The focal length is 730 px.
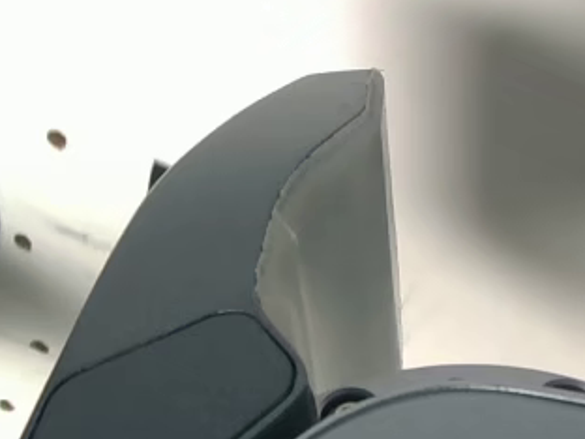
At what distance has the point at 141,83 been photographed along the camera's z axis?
0.883ft

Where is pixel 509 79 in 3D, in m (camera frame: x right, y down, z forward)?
(0.068, -0.044, 0.221)

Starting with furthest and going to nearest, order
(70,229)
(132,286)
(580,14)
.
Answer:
(70,229), (580,14), (132,286)

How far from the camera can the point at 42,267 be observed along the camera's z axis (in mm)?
351

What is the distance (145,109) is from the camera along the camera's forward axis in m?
0.276

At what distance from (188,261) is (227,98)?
0.603 ft

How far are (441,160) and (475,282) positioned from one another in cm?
5.5

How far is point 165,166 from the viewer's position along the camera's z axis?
289 mm

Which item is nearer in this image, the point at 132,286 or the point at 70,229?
the point at 132,286

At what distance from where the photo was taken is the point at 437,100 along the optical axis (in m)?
0.234

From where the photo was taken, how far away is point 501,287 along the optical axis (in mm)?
273

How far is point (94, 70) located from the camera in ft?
0.893

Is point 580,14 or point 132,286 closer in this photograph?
point 132,286

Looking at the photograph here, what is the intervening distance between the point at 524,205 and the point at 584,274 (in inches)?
1.44

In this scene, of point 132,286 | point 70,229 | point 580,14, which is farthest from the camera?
point 70,229

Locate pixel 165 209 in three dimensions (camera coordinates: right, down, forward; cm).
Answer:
(-1.5, -0.1, 9.1)

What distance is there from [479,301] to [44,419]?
229 millimetres

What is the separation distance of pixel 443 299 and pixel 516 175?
0.065 metres

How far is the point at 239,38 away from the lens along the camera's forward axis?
244 mm

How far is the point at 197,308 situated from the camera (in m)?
0.078

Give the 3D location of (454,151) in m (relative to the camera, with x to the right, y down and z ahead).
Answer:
(0.055, -0.023, 0.244)

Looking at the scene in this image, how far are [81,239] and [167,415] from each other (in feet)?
0.894
